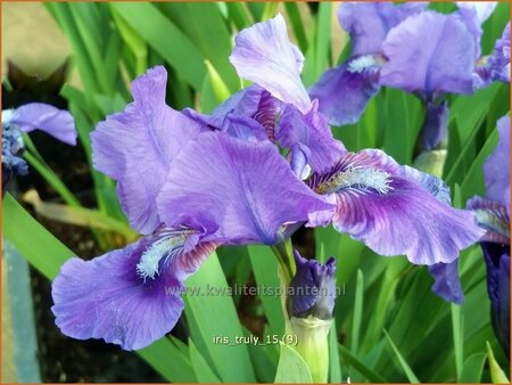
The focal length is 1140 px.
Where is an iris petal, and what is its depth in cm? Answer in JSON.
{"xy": [237, 189], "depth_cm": 25.9}
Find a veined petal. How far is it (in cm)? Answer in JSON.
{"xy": [394, 210], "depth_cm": 27.5}
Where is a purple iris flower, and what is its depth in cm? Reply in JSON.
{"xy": [173, 215], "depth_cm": 26.5}
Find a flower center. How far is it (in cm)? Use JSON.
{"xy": [356, 180], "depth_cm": 28.5}
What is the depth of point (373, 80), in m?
0.40
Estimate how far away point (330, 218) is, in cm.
26.9
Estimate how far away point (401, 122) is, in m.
0.41
